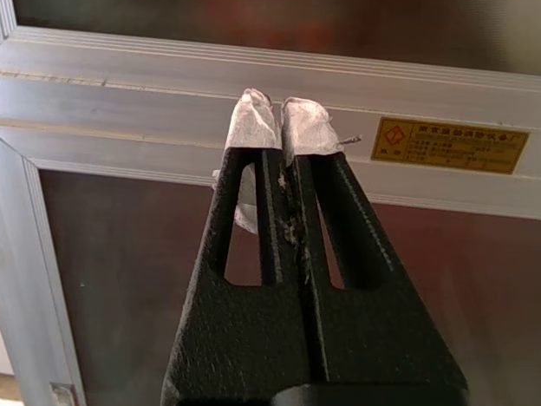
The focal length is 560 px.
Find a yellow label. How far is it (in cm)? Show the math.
Position in the image: (449, 145)
Edge pixels: (376, 137), (521, 153)
Apparent size = sqrt((521 - 376)^2 + (153 - 137)^2) = 146 px
Real size: about 9.2 cm
Distance from the camera = focal length * real size / apparent size = 560 * 9.2 / 146 = 35.3 cm
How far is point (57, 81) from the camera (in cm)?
36.0
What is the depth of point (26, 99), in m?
0.369
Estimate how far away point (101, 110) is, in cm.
36.8
